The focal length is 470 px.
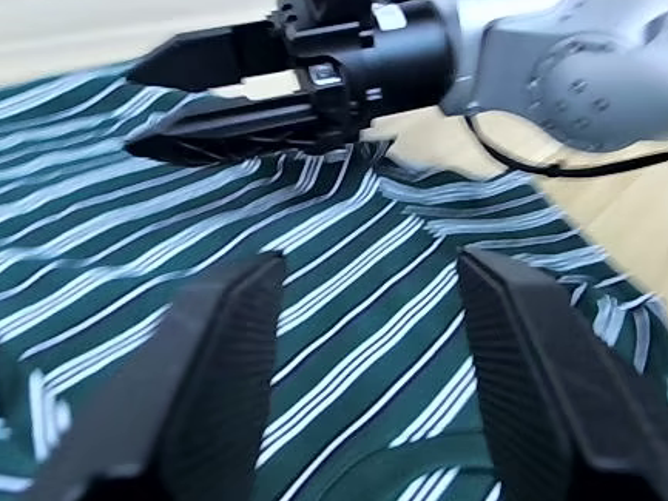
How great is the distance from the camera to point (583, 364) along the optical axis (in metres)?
0.062

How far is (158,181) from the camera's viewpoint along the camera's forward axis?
269 millimetres

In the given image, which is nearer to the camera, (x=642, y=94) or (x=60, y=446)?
(x=60, y=446)

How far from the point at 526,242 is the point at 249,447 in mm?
240

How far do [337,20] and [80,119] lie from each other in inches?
7.36

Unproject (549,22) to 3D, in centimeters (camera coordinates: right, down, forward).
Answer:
(10.1, -10.7, 21.8)

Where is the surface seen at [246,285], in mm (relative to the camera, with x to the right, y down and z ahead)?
(-15, 6, 77)

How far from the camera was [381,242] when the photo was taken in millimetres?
258

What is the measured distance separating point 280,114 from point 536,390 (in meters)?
0.190

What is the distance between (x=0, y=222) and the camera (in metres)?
0.230

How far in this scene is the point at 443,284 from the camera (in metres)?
0.243

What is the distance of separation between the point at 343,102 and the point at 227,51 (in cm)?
7.6

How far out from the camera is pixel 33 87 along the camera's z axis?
323 millimetres

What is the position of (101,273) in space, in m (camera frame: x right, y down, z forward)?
(-0.107, 0.011, 0.213)

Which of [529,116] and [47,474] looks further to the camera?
[529,116]

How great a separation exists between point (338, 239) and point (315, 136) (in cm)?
5.7

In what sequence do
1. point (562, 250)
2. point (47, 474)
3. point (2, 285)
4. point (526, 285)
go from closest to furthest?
point (47, 474)
point (526, 285)
point (2, 285)
point (562, 250)

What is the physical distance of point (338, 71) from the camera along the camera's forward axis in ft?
0.749

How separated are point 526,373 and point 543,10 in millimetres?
222

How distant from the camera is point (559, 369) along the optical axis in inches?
2.43

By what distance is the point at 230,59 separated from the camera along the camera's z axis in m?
0.256

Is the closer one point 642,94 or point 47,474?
point 47,474

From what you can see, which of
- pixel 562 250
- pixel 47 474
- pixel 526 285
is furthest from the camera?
pixel 562 250
